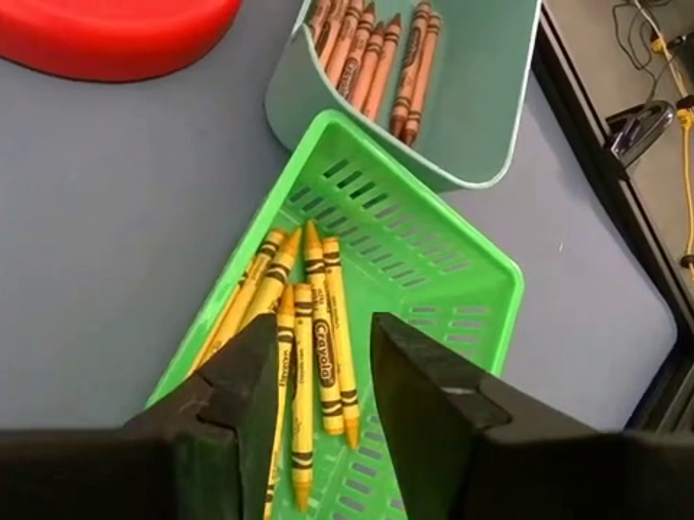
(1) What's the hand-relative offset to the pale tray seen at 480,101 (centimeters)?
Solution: right: 8.5 cm, up: 4.8 cm and forward: 14.5 cm
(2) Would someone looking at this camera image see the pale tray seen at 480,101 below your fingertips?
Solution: no
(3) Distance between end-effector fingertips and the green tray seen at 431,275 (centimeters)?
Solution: 11.8 cm
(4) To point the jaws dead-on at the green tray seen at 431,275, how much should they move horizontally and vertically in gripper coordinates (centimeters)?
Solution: right: 5.6 cm and down: 2.5 cm
